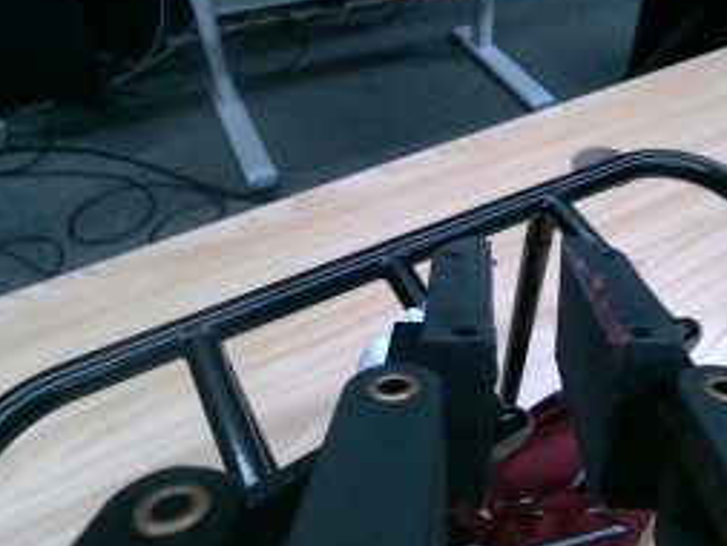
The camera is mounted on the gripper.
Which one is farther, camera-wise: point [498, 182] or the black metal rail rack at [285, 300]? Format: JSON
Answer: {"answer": "point [498, 182]"}
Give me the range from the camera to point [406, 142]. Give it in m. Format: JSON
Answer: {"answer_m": 1.56}
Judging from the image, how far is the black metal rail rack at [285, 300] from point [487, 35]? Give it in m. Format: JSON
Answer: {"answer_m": 1.82}
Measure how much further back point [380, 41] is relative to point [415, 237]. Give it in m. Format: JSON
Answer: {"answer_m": 1.76}
